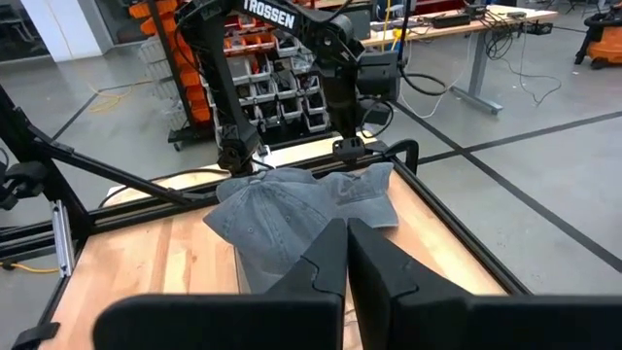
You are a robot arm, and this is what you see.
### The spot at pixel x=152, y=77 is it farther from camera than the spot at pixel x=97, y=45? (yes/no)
no

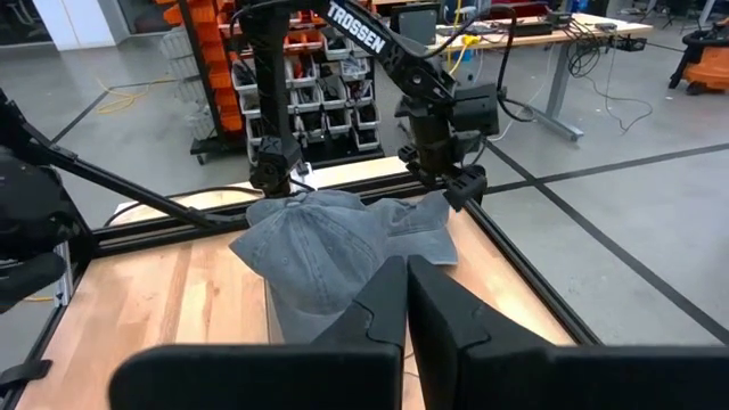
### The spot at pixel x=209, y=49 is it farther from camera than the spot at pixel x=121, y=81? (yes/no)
no

